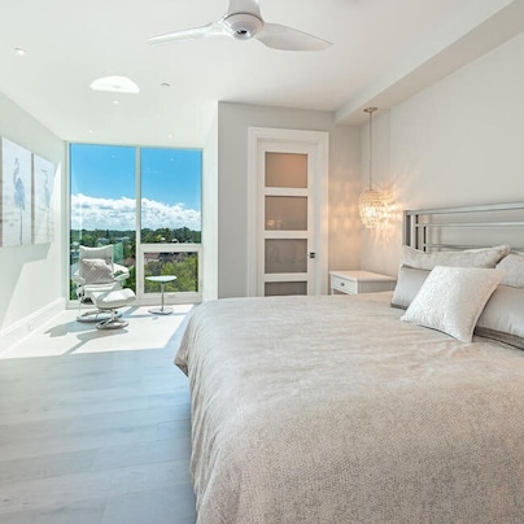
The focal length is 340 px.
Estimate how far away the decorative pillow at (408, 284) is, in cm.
220.1
